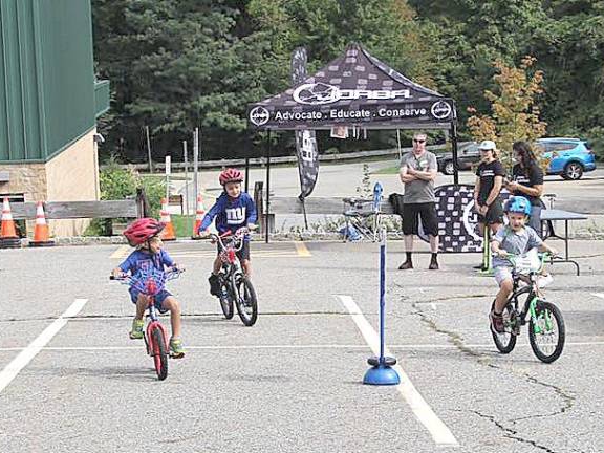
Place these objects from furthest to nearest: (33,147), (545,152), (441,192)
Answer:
(545,152)
(33,147)
(441,192)

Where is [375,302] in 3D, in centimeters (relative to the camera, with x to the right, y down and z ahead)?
(86, 88, 1389)

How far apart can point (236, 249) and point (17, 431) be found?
15.6ft

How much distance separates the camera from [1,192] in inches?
994

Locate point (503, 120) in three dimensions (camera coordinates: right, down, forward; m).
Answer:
(5.41, -2.85, 32.00)

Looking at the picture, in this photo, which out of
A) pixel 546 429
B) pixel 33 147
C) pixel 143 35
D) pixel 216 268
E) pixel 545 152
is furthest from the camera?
pixel 143 35

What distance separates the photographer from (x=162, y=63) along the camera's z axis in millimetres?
64916

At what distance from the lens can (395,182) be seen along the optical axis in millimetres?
45419

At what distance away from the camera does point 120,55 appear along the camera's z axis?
66.9 m

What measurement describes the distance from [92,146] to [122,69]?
27925mm

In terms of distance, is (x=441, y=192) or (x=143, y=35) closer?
(x=441, y=192)

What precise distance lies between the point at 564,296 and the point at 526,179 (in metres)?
1.69

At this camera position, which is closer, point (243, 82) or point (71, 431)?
point (71, 431)

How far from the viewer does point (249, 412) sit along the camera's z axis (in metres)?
8.24

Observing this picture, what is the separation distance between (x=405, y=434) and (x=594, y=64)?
54829 mm

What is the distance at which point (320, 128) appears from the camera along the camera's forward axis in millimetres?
19499

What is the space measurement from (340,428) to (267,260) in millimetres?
10756

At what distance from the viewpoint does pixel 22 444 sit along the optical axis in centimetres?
742

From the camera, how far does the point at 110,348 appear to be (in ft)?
36.2

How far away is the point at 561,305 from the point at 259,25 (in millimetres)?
59142

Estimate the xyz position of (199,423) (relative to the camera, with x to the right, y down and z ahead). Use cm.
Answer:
(-68, 130, 792)

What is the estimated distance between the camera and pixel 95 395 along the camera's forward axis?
8.86 meters
